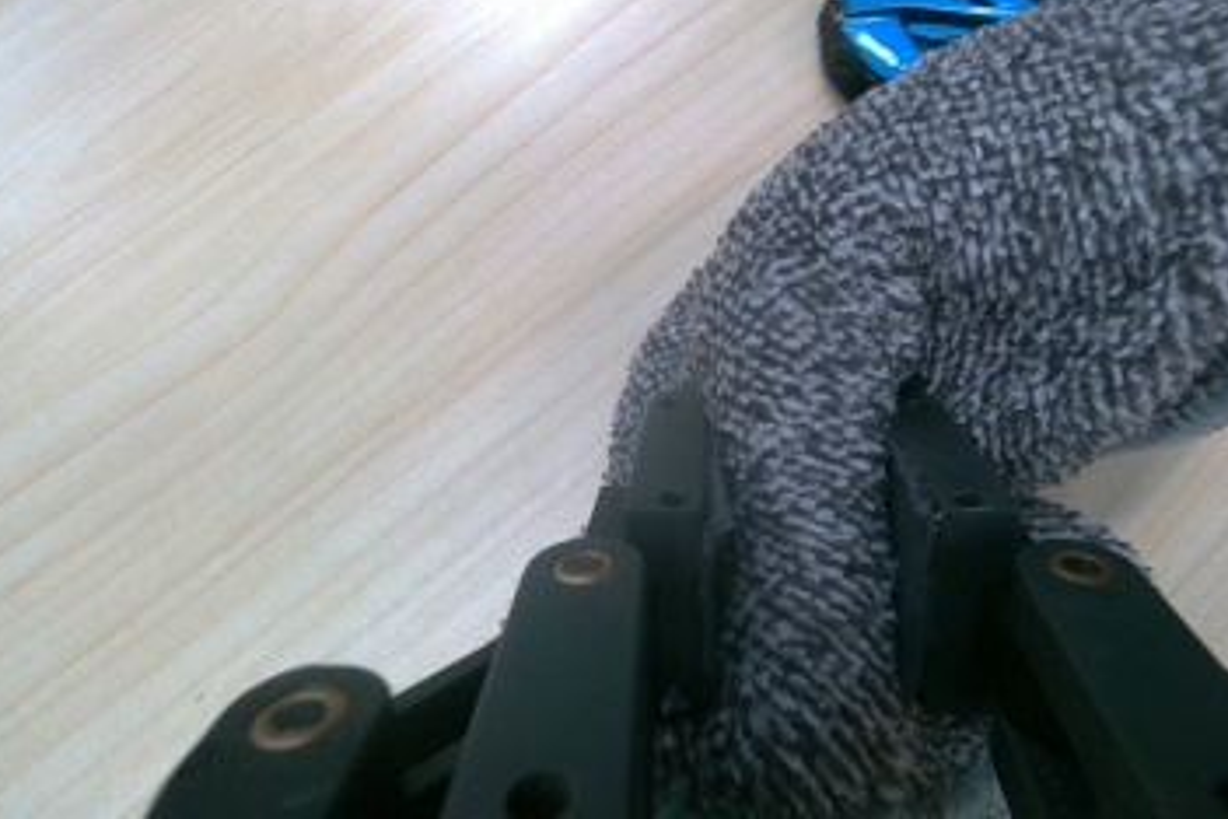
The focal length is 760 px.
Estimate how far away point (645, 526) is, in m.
0.07
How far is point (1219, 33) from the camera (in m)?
0.07
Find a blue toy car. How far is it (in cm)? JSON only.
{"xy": [890, 19], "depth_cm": 14.4}
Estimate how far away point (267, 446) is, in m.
0.15
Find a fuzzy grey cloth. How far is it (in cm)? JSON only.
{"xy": [1047, 232], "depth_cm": 7.8}
